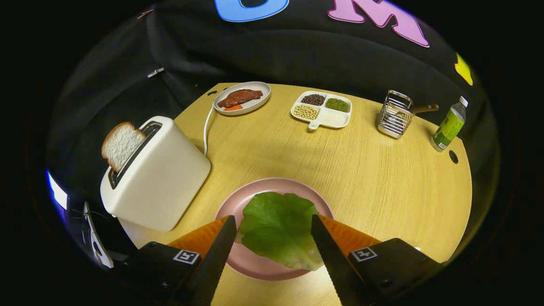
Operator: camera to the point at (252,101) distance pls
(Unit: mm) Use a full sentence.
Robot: The estimated depth of the point at (252,101) from the camera is 492 mm.
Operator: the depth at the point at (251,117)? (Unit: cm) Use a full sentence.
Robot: In camera coordinates, the point at (251,117) has a depth of 44.4 cm.
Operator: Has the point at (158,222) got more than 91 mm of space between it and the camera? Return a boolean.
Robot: True
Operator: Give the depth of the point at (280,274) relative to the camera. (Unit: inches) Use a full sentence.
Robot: Along the camera's viewing axis, the point at (280,274) is 6.8 in out.
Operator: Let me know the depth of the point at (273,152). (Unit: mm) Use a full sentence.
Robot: The camera is separated from the point at (273,152) by 345 mm.
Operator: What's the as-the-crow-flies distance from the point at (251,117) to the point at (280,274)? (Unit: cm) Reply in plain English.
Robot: Straight-line distance, the point at (251,117) to the point at (280,274): 44.1 cm.
